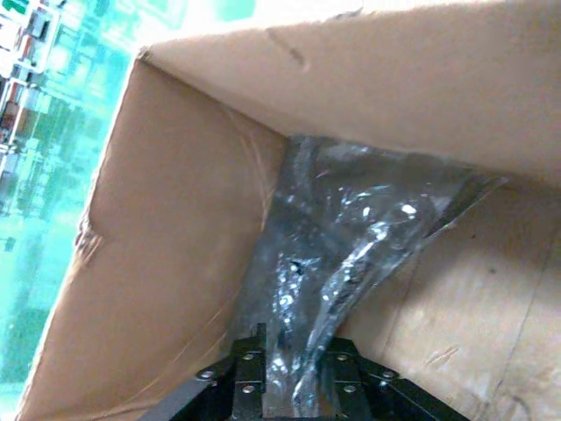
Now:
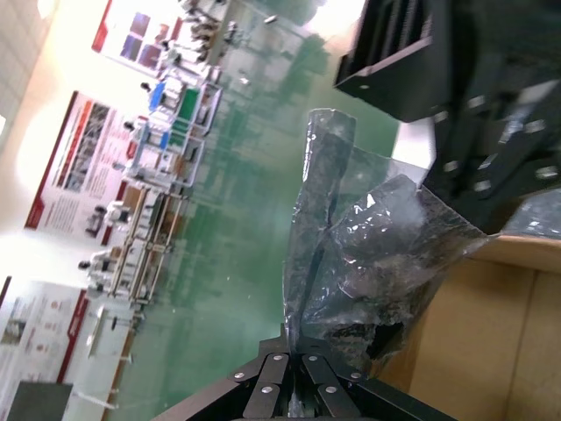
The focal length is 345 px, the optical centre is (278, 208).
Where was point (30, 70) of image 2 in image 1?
out of view
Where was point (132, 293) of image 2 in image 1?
out of view
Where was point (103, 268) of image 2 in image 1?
out of view
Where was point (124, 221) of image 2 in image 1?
out of view
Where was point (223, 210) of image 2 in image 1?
[81, 105]
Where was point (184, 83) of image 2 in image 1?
out of view
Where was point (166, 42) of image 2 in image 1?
out of view
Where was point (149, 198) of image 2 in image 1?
out of view
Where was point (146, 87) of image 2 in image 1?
out of view
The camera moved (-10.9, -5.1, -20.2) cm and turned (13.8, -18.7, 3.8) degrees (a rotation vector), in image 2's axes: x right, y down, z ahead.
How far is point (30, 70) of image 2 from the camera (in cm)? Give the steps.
Same point in image 1: out of view, so can't triangulate
Depth ≈ 617.2 cm
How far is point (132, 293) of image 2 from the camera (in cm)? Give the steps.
Same point in image 1: out of view, so can't triangulate
Depth ≈ 627.3 cm
